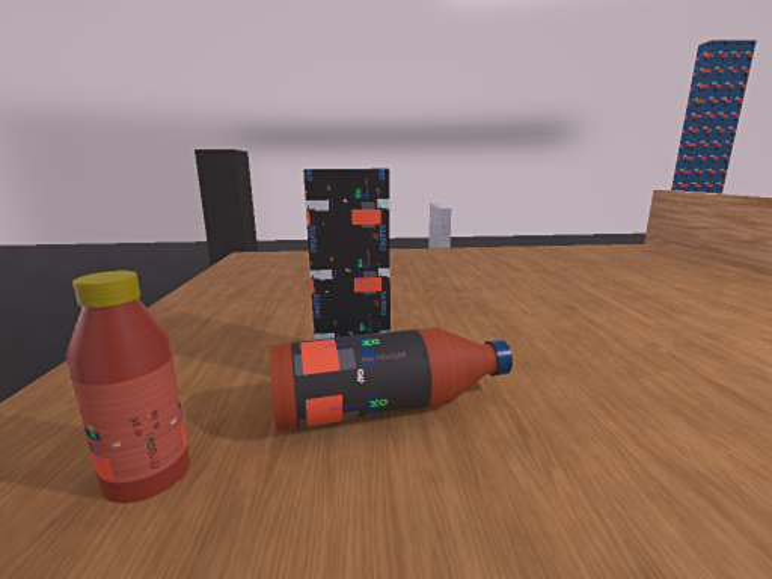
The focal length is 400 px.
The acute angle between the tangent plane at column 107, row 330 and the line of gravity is 26°.
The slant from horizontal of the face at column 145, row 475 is 89°.
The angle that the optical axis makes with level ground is 17°.
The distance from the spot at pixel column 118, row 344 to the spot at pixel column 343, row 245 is 17.2 centimetres.
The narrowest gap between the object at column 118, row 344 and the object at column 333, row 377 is 5.8 centimetres.
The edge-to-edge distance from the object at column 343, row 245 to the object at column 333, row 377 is 0.4 centimetres.
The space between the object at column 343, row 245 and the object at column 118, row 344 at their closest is 11.7 centimetres.
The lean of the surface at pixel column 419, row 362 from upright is 36°.
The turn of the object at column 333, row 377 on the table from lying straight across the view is 14°.
